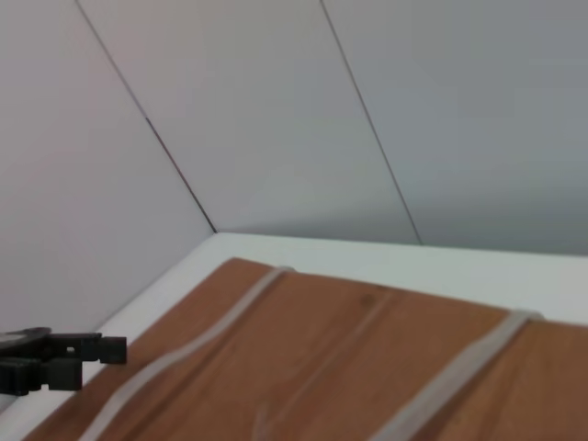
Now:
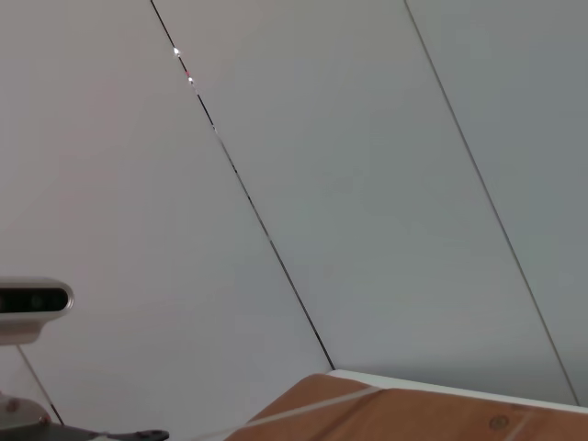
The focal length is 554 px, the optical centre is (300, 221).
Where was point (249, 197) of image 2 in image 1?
[109, 64]
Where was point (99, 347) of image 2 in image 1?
out of view
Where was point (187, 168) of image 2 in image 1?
[33, 32]
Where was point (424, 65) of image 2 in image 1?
out of view
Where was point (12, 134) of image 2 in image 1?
out of view
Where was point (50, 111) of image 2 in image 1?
out of view
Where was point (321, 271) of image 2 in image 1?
[193, 139]
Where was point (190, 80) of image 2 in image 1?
out of view
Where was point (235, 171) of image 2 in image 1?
[89, 34]
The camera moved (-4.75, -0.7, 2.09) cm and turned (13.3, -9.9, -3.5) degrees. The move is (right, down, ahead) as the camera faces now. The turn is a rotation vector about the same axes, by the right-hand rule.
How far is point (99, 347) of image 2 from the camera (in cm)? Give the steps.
Match in image 1: out of view, so can't triangulate
Estimated depth ≈ 83.0 cm
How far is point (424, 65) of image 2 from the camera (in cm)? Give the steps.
Match in image 1: out of view, so can't triangulate
Estimated depth ≈ 62.6 cm
